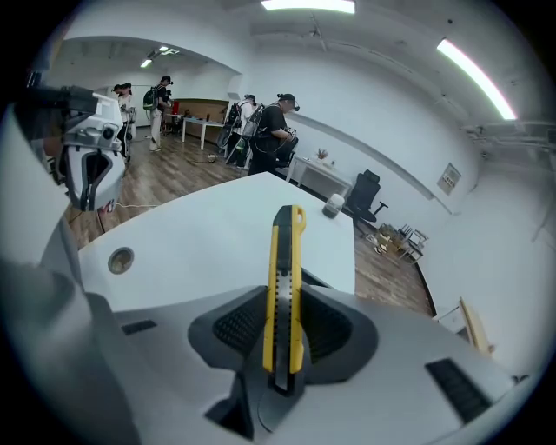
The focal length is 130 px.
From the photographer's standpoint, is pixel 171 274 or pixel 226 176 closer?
pixel 171 274

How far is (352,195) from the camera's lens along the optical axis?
90.07 inches

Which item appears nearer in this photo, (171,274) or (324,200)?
(171,274)

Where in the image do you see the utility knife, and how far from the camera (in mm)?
[285,286], 102 mm

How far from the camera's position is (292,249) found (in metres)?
0.113

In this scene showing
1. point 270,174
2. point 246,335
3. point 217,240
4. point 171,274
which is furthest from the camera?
point 270,174

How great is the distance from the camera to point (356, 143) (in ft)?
6.998

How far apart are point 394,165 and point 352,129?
1077mm

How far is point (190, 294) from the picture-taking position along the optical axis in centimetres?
19.0

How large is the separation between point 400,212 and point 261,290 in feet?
10.929

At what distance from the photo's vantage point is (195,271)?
226mm

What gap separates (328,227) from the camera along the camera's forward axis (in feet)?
1.787

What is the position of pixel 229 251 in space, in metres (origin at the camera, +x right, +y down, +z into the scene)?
(-0.126, 0.074, 0.294)

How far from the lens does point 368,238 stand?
7.425ft

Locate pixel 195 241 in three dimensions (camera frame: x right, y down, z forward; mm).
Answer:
(-209, 50, 278)

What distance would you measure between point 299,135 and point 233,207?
9.227ft

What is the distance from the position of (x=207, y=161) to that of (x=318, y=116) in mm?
2451

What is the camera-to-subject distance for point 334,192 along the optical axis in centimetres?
279.0
